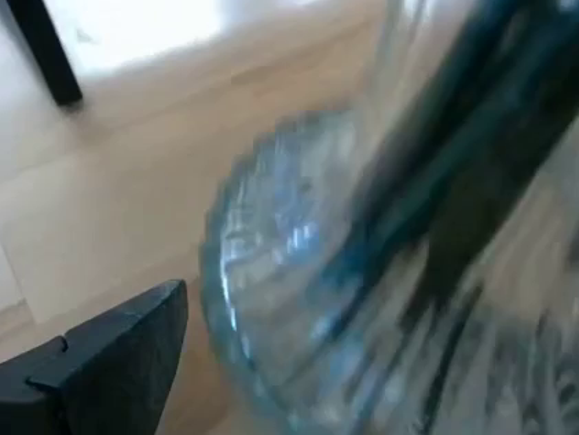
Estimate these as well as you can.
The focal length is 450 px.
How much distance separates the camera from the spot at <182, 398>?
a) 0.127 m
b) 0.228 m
a

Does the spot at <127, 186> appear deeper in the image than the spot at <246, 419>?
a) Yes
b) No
a

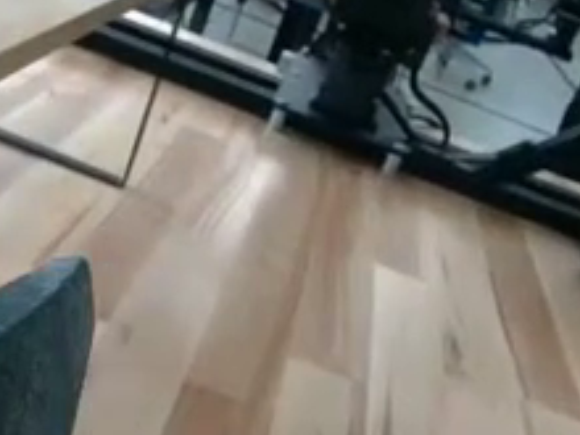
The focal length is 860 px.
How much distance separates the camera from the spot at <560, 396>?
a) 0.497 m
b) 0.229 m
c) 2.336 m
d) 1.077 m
a

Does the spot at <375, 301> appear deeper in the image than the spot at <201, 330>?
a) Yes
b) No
a

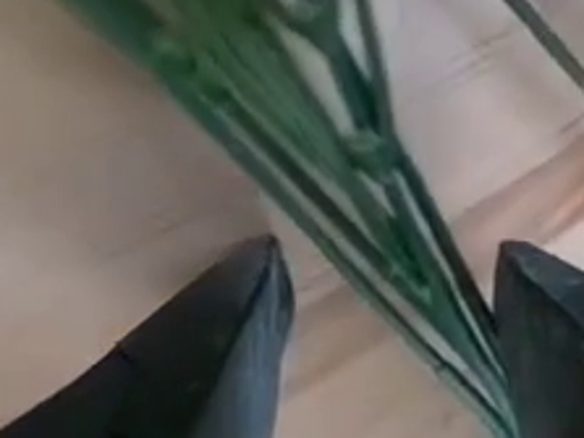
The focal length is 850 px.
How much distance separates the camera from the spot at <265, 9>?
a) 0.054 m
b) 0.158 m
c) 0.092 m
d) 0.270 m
c

